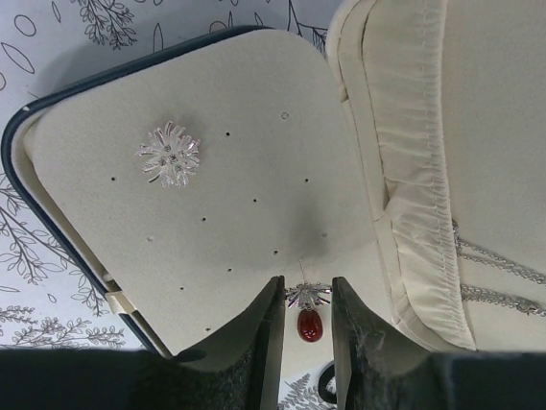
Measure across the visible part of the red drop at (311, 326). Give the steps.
Actual size ≈ 1.1 cm
Opposite edges: (297, 326), (322, 326)
Size in the image = 322 − 297 = 25 px
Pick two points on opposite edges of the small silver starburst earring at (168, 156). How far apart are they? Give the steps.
Actual size ≈ 1.8 cm
Opposite edges: (152, 182), (183, 135)
Size in the image = √((183 − 152)² + (182 − 135)²) = 56 px
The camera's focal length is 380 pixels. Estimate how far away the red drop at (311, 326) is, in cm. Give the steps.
Depth = focal length × actual size ÷ size in the image = 380 × 1.1 ÷ 25 = 16.7 cm
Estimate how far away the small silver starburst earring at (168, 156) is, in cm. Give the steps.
Depth = focal length × actual size ÷ size in the image = 380 × 1.8 ÷ 56 = 12.2 cm
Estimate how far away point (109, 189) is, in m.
0.126
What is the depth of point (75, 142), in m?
0.117
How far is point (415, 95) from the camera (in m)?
0.120
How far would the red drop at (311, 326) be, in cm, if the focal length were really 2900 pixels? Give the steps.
Depth = focal length × actual size ÷ size in the image = 2900 × 1.1 ÷ 25 = 127.6 cm
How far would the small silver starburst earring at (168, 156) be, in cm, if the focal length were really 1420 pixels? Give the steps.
Depth = focal length × actual size ÷ size in the image = 1420 × 1.8 ÷ 56 = 45.6 cm
